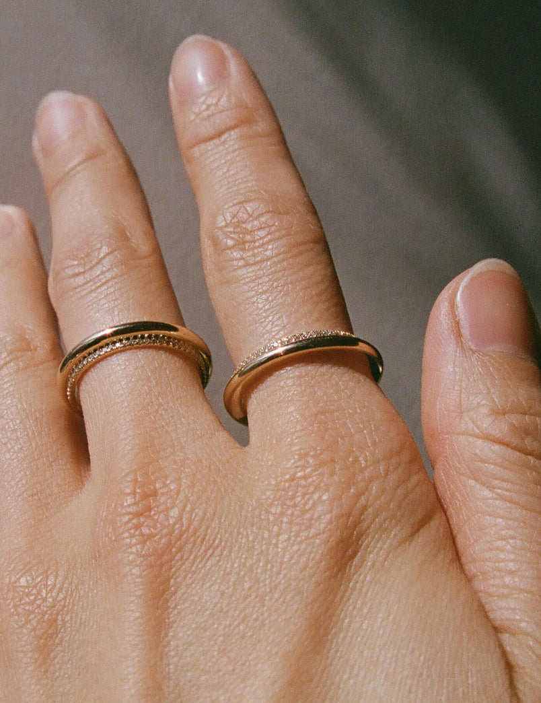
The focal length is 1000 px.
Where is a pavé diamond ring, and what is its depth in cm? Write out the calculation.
Location: (292, 349)
Opposite edges: (223, 392), (363, 339)
Apparent size = √((363 − 223)² + (392 − 339)²) = 150 px
Physical size ≈ 2.0 cm
Distance = focal length × physical size / apparent size = 1000 × 2.0 / 150 = 13.3 cm
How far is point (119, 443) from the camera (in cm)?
13.6
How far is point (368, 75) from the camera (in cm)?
17.8
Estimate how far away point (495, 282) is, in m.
0.135
